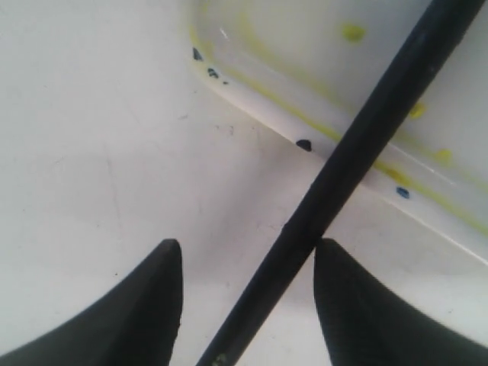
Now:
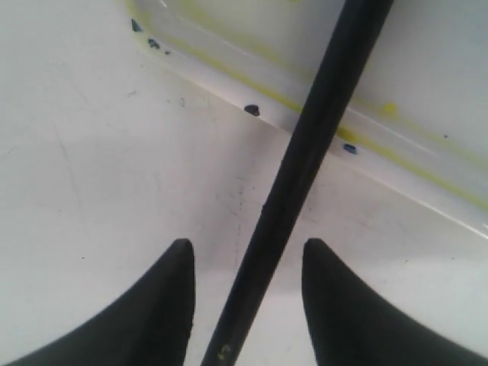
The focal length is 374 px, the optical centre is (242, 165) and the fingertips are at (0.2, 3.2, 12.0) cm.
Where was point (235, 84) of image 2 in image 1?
[289, 118]
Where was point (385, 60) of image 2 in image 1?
[443, 106]
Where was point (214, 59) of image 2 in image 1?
[270, 92]
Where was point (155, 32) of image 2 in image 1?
[215, 62]
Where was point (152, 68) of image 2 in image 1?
[205, 95]
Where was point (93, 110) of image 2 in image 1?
[142, 129]
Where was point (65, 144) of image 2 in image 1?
[111, 158]
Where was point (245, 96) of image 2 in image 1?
[299, 131]
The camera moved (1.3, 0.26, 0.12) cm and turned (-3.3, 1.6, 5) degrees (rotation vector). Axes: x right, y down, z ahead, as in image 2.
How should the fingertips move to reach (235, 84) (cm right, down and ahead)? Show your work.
Match in image 1: (289, 118)
Lens distortion: small
Without the rotation = (289, 118) rotated by (3.3, -1.6, -5) degrees = (274, 93)
Disparity in x = 274 - 235 = 39 px
Pixels from centre = 274 - 242 = 32 px
Depth = (focal length * move right - pixels from centre * move ahead) / disparity = (374 * 1.3 - 32 * 0.12) / 39 = (486.2 - 3.84) / 39 = 482.36 / 39 = 12.4 cm
Right of the camera = (x - centre x) * depth / focal length = (235 - 242) * 12.4 / 374 = -0.2 cm
Down from the camera = (y - centre y) * depth / focal length = (84 - 165) * 12.4 / 374 = -2.7 cm
From the fingertips = (right, down, depth) - fingertips = (-0.2, -2.7, 12.4) - (0.2, 3.2, 12.0) = (-0.4, -5.9, 0.4) cm
If I closed now, would that point be between the fingertips? no
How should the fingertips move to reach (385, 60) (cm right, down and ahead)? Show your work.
Match in image 1: (443, 106)
Lens distortion: small
Without the rotation = (443, 106) rotated by (3.3, -1.6, -5) degrees = (425, 68)
Disparity in x = 425 - 385 = 40 px
Pixels from centre = 425 - 242 = 183 px
Depth = (focal length * move right - pixels from centre * move ahead) / disparity = (374 * 1.3 - 183 * 0.12) / 40 = (486.2 - 21.96) / 40 = 464.24 / 40 = 11.6 cm
Right of the camera = (x - centre x) * depth / focal length = (385 - 242) * 11.6 / 374 = 4.4 cm
Down from the camera = (y - centre y) * depth / focal length = (60 - 165) * 11.6 / 374 = -3.3 cm
From the fingertips = (right, down, depth) - fingertips = (4.4, -3.3, 11.6) - (0.2, 3.2, 12.0) = (4.2, -6.5, -0.4) cm
If I closed now, would that point be between the fingertips? no
